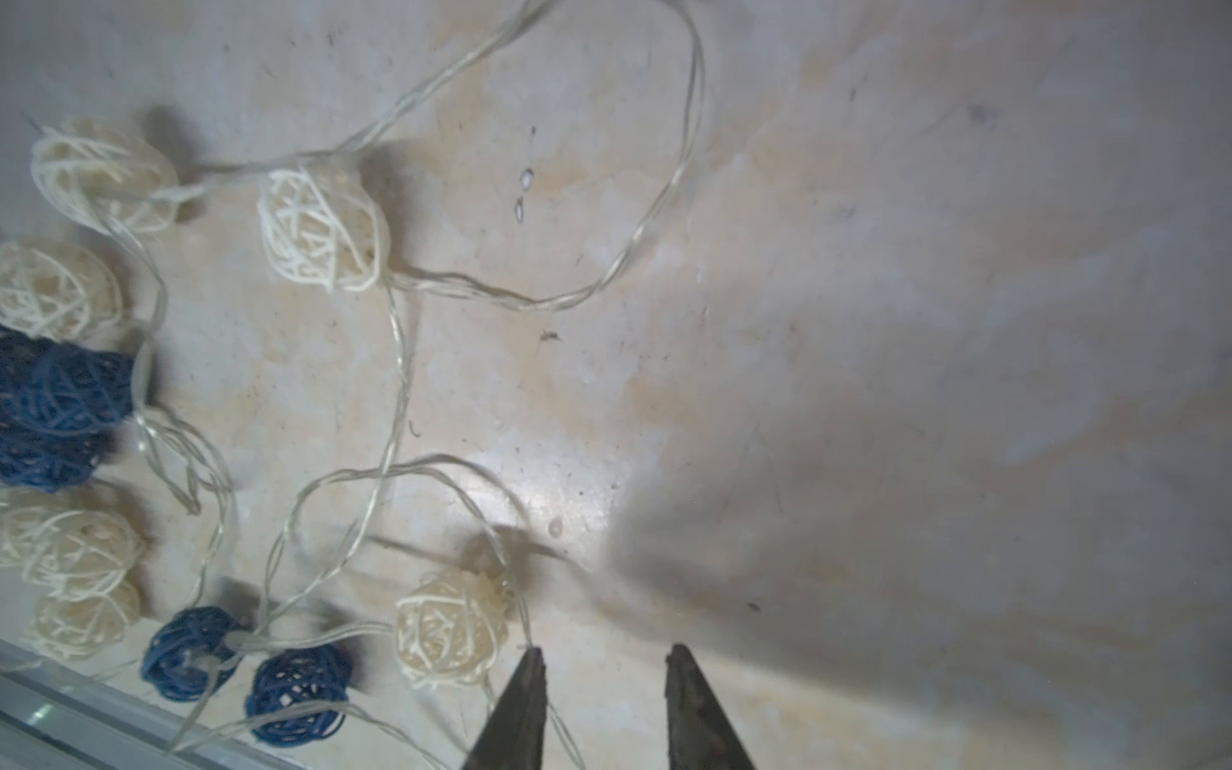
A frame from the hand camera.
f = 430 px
<question>Reading the picture upward from its lower edge, which comes last, the white ball seen at (x=323, y=220) or the blue ball seen at (x=194, y=632)?</question>
<answer>the white ball</answer>
<question>Someone sharing the camera's viewpoint is told to glance toward the blue ball seen at (x=194, y=632). With 12 o'clock straight ahead, should they glance nearer 3 o'clock or 9 o'clock?</question>
<answer>9 o'clock</answer>
<question>Stretching a string straight from the camera to each, which of the white ball seen at (x=323, y=220) or the blue ball seen at (x=194, y=632) needs less string?</question>
<answer>the white ball</answer>
<question>Swinging the camera left or right: which one points it more away from the blue ball seen at (x=194, y=632)?</question>
<answer>right</answer>
